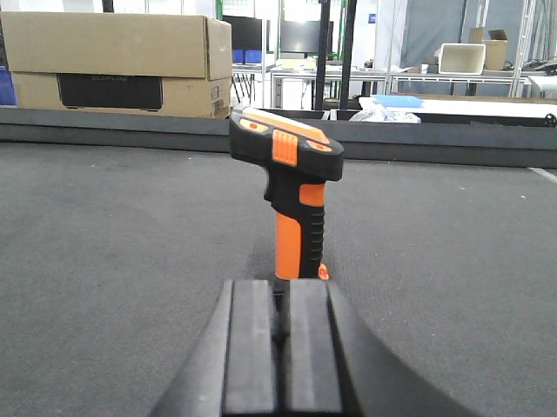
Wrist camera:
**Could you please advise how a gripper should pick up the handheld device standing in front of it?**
Grip the upright handle gently but firmly.

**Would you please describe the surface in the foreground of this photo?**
It is a flat, dark grey surface with a fine speckled texture.

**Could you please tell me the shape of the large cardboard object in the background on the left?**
Rectangular box shape

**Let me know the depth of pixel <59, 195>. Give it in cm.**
Roughly 70.2 cm

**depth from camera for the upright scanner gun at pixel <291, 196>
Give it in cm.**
Roughly 37.8 cm

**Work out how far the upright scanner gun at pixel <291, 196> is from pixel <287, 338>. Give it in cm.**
Roughly 29.1 cm

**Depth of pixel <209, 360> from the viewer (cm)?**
Roughly 8.4 cm

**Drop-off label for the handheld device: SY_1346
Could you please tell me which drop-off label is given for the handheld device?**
SY_1346

